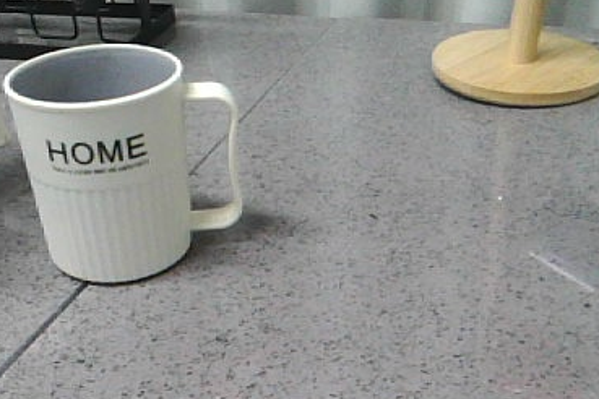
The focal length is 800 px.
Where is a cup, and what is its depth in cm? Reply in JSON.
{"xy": [98, 109], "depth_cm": 34.5}
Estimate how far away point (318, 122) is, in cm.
55.4
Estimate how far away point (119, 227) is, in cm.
38.2
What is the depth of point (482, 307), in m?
0.37
